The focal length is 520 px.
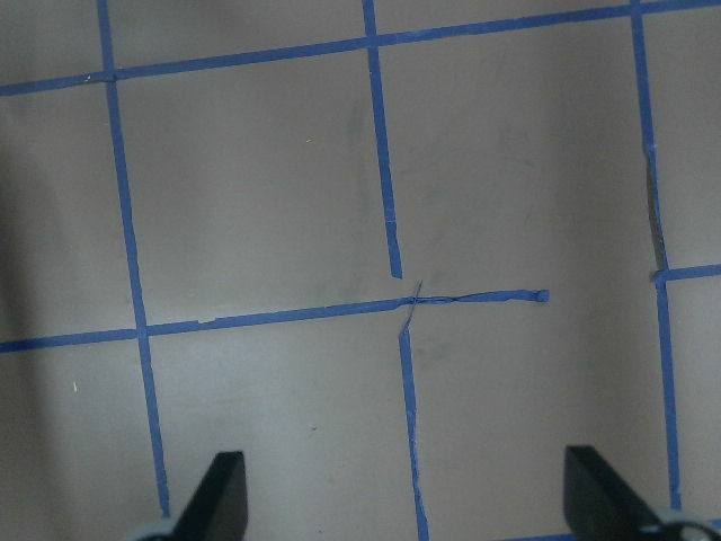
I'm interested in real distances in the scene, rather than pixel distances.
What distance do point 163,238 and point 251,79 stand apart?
0.547 feet

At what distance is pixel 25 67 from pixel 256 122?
0.22 meters

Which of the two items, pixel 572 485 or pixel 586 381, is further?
pixel 586 381

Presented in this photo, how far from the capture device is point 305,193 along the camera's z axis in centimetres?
48.1

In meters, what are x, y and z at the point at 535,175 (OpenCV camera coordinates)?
(0.158, -0.088, 0.475)

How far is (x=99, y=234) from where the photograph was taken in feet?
1.60

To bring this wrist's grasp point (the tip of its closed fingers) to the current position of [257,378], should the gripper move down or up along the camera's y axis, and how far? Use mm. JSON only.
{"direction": "down", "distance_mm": 42}

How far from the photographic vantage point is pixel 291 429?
0.50 meters

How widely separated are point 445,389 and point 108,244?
0.34 meters

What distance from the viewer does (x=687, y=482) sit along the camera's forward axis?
19.28 inches

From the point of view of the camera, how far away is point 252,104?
0.48m

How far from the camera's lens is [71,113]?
480mm

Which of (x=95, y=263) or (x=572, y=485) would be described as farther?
(x=95, y=263)

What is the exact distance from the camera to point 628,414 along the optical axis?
1.598 feet

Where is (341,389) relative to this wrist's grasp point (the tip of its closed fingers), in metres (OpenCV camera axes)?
(-0.031, 0.052, 0.332)

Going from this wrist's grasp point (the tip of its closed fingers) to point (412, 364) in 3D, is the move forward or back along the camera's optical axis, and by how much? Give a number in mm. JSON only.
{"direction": "forward", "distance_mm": 329}

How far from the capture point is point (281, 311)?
489 mm

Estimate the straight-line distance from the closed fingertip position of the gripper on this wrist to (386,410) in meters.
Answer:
0.34

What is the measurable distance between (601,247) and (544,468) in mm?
213

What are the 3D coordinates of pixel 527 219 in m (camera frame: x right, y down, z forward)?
(0.151, -0.049, 0.477)

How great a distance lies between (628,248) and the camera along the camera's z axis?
0.48 metres

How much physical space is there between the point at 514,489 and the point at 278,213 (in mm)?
342

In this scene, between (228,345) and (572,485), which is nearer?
(572,485)

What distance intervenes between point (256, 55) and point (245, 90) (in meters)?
0.03

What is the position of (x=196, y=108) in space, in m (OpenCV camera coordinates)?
(-0.151, -0.149, 0.478)
